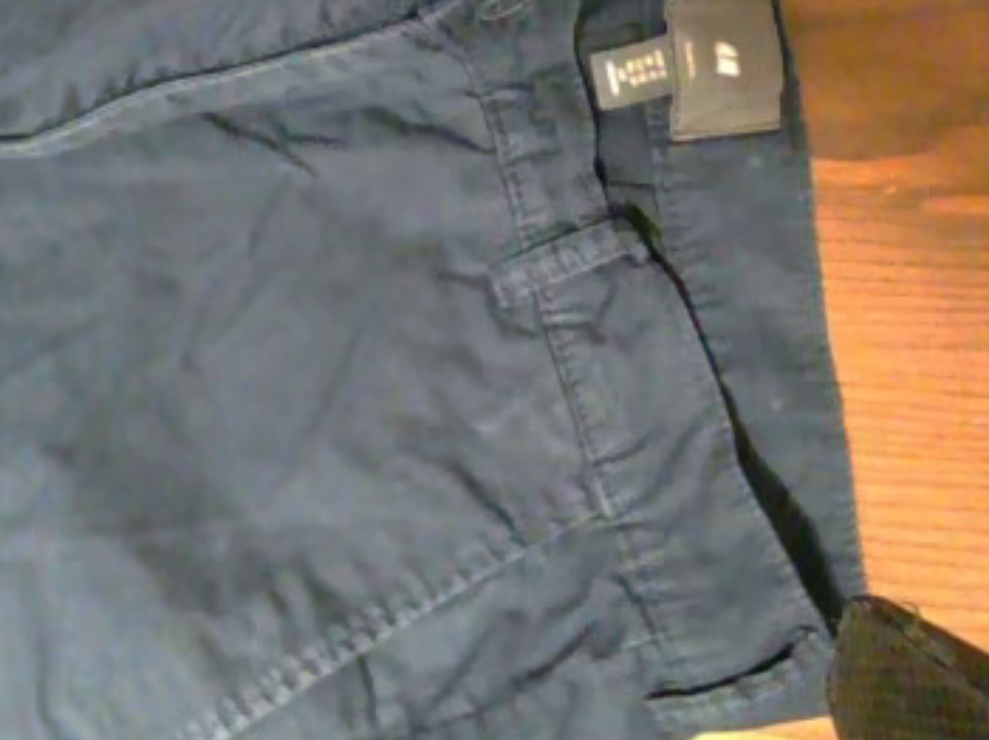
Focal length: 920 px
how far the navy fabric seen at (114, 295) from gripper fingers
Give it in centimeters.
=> 22.3
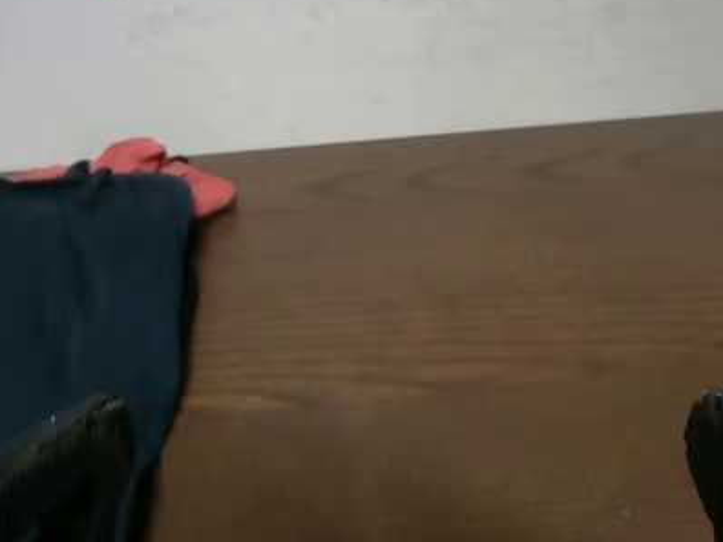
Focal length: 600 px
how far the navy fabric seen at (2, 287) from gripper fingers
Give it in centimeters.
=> 36.8
